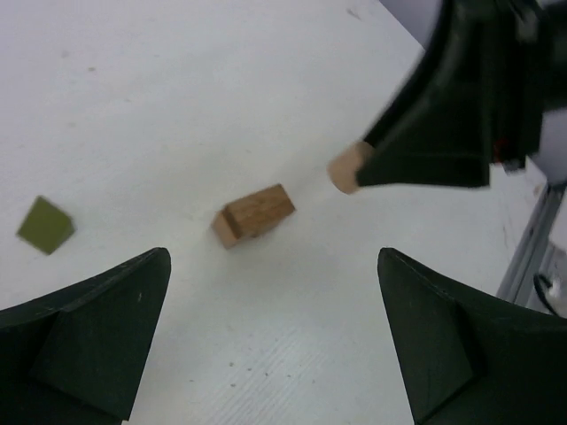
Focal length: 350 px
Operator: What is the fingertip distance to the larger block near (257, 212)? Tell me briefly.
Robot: Roughly 162 millimetres.
